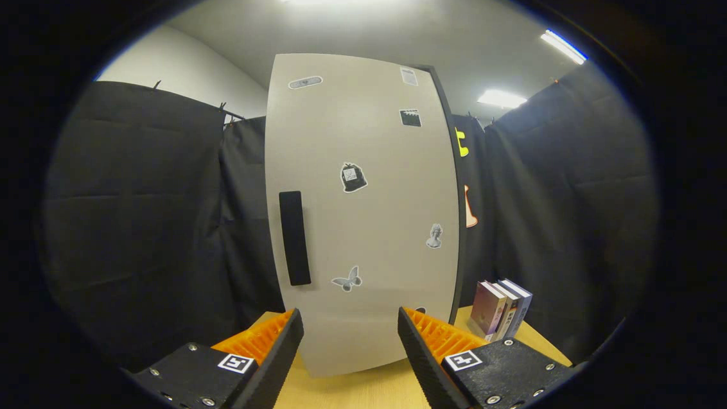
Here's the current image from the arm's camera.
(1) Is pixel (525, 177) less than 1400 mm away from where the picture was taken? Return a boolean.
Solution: true
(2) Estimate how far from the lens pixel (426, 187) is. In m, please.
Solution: ~0.352 m
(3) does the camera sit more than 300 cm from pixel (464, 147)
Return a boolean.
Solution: false
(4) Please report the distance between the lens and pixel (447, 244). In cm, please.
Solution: ~36.9 cm
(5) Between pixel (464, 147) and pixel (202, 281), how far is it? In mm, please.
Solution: ~1795 mm
